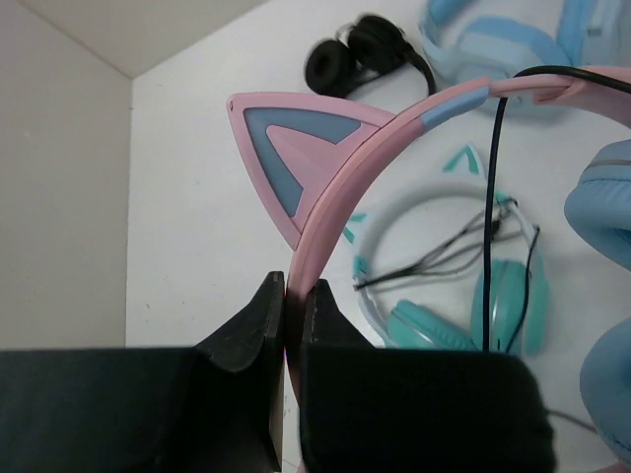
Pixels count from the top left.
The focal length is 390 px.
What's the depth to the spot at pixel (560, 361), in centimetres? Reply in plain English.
The range from the camera to the spot at pixel (560, 361) is 34.3 cm.
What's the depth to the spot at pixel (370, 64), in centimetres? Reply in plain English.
The range from the camera to the spot at pixel (370, 64) is 47.6 cm.
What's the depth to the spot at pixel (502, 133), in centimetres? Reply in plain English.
The range from the camera to the spot at pixel (502, 133) is 41.3 cm.
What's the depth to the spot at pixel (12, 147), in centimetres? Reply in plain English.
The range from the camera to the spot at pixel (12, 147) is 50.3 cm.
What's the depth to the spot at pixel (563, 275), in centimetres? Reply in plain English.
The range from the camera to the spot at pixel (563, 275) is 35.7 cm.
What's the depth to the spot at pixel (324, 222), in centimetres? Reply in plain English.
The range from the camera to the spot at pixel (324, 222) is 12.1 cm.
